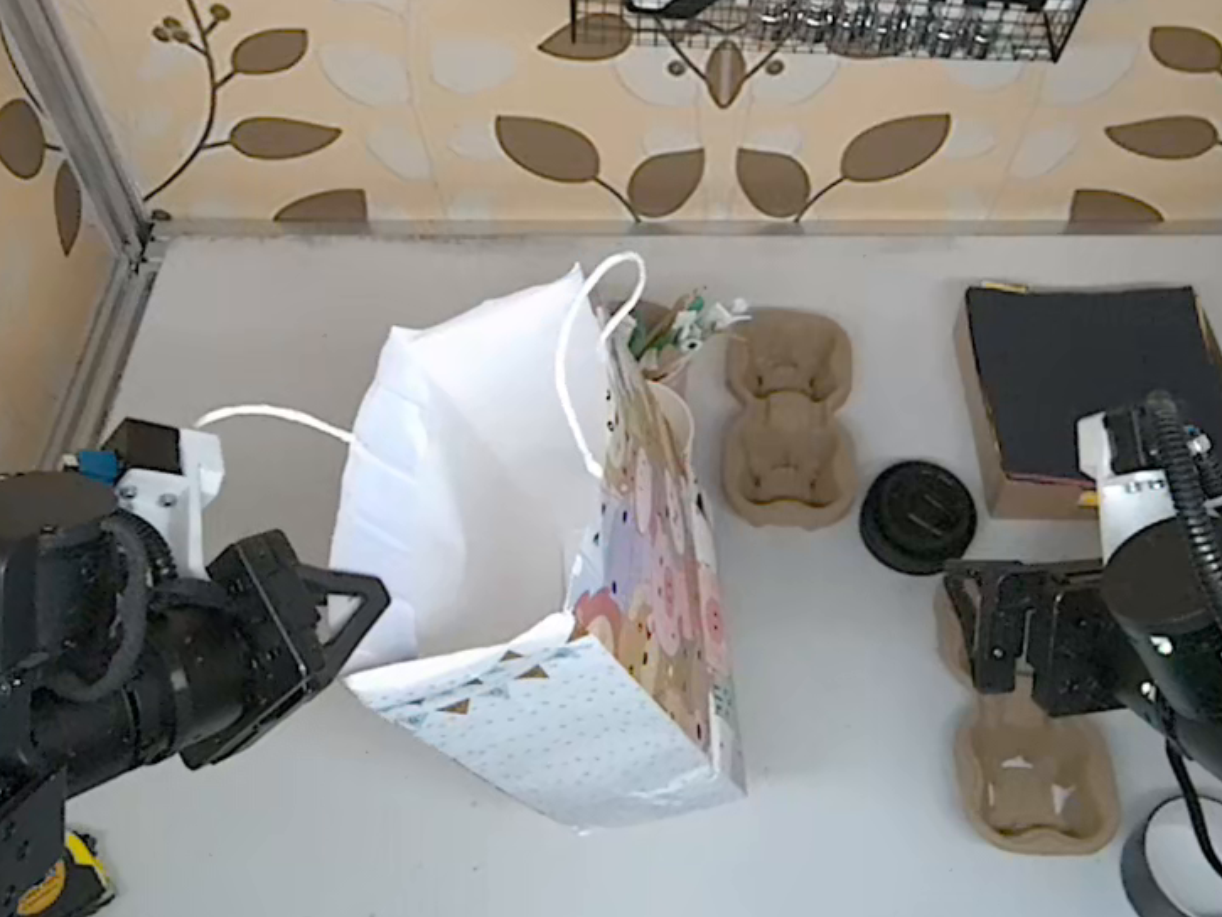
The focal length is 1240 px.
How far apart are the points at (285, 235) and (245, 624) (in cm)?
78.2
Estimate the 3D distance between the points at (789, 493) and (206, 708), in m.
0.607
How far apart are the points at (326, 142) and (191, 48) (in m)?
0.148
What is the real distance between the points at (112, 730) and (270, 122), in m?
0.819
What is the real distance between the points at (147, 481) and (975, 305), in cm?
75.2
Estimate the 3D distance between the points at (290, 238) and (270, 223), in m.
0.049
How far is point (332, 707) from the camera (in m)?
0.547
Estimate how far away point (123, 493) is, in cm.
54.1
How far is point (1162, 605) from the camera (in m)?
0.463
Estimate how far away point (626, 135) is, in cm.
118.5
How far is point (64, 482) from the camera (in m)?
0.458
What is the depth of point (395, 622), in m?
0.614
